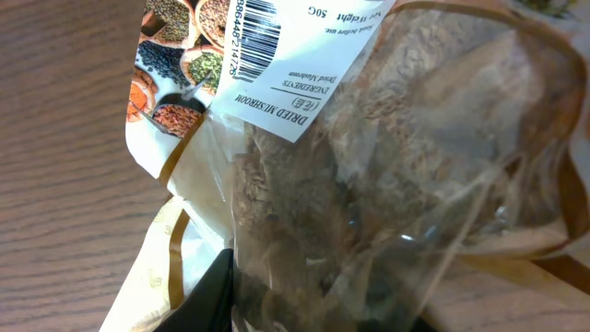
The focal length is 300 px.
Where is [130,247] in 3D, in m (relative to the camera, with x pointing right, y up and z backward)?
(-0.065, -0.034, -0.120)

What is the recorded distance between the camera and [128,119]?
0.355 feet

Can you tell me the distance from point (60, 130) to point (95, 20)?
0.04 metres

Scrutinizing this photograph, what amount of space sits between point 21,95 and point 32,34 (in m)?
0.03

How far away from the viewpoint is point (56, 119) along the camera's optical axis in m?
0.12

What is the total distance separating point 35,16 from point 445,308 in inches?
7.22

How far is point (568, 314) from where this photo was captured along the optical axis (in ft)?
0.30

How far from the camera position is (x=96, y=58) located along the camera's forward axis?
0.11m

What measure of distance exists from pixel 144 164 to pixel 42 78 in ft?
0.18

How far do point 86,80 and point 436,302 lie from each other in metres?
0.15

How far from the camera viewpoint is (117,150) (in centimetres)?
11.5

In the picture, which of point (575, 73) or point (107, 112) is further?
point (107, 112)

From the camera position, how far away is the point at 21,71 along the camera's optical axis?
118mm

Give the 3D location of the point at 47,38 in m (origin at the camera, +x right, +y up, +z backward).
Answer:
(-0.094, 0.048, -0.114)

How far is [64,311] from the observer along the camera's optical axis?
13.2 cm

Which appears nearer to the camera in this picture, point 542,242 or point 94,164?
point 542,242

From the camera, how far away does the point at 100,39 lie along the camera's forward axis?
0.359ft

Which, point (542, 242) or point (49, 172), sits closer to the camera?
point (542, 242)

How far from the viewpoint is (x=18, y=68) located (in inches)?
4.64

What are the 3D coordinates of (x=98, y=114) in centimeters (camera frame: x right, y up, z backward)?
(-7.5, 1.9, -11.4)

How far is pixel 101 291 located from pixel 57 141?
6.5 centimetres
